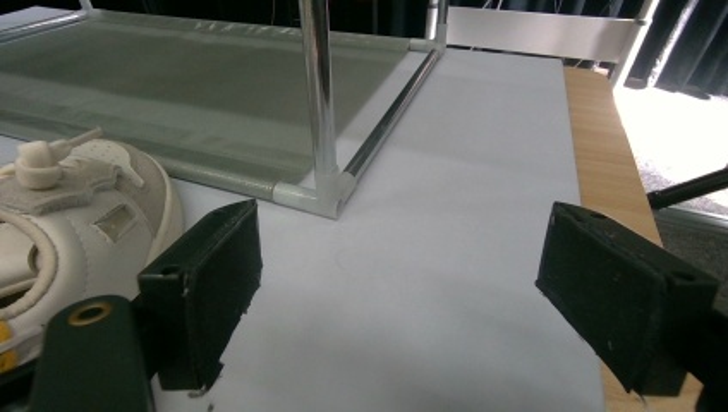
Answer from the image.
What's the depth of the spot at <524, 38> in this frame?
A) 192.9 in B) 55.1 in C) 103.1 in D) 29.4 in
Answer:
B) 55.1 in
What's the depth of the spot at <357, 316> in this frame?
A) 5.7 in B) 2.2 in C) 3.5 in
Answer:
A) 5.7 in
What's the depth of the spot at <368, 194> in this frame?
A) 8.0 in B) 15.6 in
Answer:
A) 8.0 in
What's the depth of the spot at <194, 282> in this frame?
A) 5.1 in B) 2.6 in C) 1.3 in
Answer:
B) 2.6 in
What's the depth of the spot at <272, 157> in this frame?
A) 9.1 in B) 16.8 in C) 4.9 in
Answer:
A) 9.1 in
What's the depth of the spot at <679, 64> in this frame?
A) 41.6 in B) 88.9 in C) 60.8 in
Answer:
C) 60.8 in
